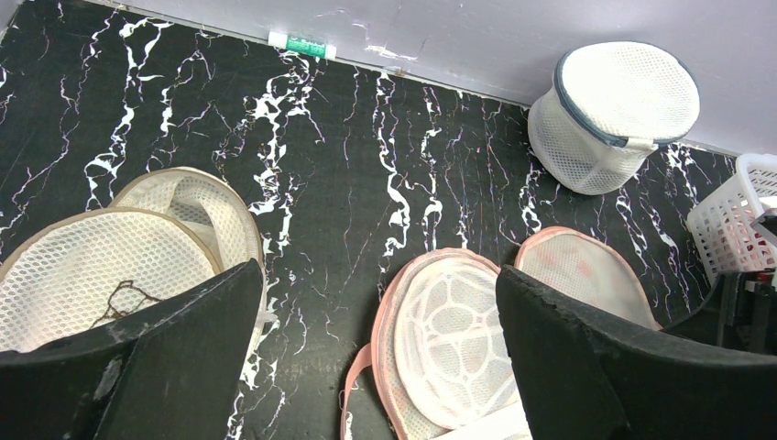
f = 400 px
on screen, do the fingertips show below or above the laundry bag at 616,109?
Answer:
Below
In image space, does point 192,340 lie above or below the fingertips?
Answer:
Below
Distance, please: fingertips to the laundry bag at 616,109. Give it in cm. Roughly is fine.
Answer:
Roughly 40 cm
